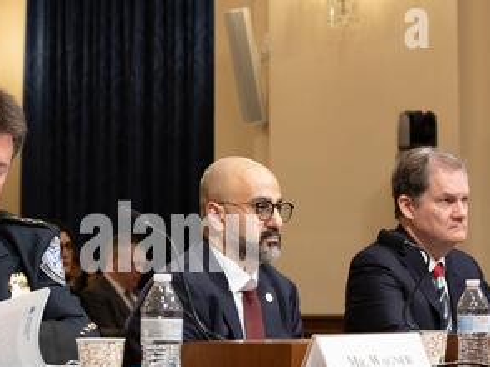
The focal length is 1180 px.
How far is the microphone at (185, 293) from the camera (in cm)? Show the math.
Edges: (194, 214), (194, 332)
Physical size parallel to the image plane: about 21.3 cm
Size in pixels = 332 - 214 = 118 px
Distance = focal length * physical size / size in pixels = 1180 * 21.3 / 118 = 213.0 cm
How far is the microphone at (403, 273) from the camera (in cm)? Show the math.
Edges: (394, 228), (410, 330)
Physical size parallel to the image plane: about 32.5 cm
Size in pixels = sqrt((410 - 394)^2 + (330 - 228)^2) = 103 px
Distance = focal length * physical size / size in pixels = 1180 * 32.5 / 103 = 372.3 cm
